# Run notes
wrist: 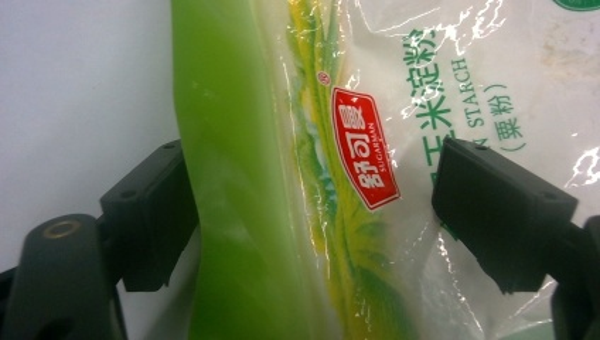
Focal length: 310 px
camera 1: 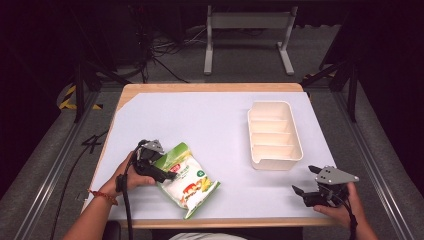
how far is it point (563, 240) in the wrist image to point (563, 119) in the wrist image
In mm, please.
approximately 75 mm
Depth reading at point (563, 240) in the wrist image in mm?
approximately 67 mm
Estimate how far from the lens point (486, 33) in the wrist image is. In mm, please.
approximately 124 mm
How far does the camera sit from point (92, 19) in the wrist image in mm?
approximately 117 mm
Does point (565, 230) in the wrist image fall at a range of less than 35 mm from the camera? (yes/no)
no
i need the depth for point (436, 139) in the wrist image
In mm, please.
approximately 103 mm
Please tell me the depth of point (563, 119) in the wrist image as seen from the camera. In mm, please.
approximately 117 mm
